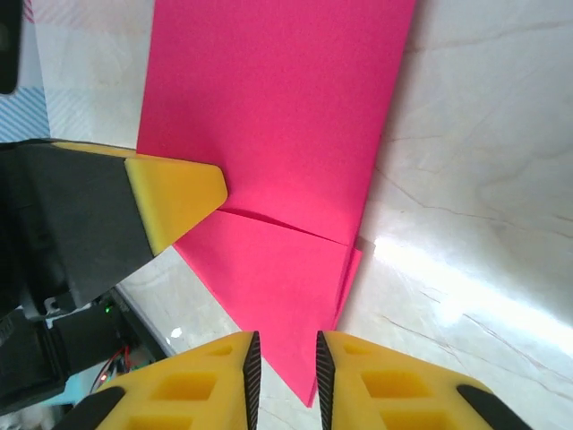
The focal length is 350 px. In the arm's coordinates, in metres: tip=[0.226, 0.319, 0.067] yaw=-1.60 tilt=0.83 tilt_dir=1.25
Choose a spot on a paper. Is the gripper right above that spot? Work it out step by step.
Paper: pixel (275, 273)
Where the gripper would land: (401, 281)
Gap right in the picture ~ -0.053 m
Gap up in the picture ~ -0.008 m, ignoring height (the point only appears above the landing spot because of the viewpoint)
Picture right, in the arm's axes = (cos(yaw), sin(yaw)) = (cos(-1.60), sin(-1.60)) = (-0.029, -1.000)
Picture up, in the arm's axes = (-sin(yaw), cos(yaw)) = (1.000, -0.029)
Move = gap right * picture right + gap up * picture up = -0.053 * (-0.029, -1.000) + (-0.008) * (1.000, -0.029) = (-0.006, 0.053) m
Goal = tip + move = (0.226, 0.319) + (-0.006, 0.053) = (0.220, 0.372) m
Length of the move = sqrt((-0.006)**2 + 0.053**2) = 0.053 m
Lined up (within 0.02 m)? 0.053 >= 0.02, so no
